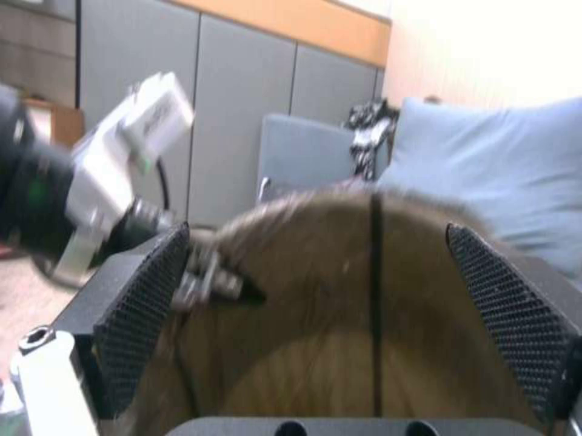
what depth is point [547, 229] at
(in millimeters)
812
what depth is point [266, 68] at
(in millimeters)
1698
what depth is point [291, 33] at
(in millimeters)
1691
what depth is point [547, 112] at
(in millimeters)
904
what depth is point [544, 188] at
(in millimeters)
850
what depth is point [327, 45] at
(in millimeters)
1757
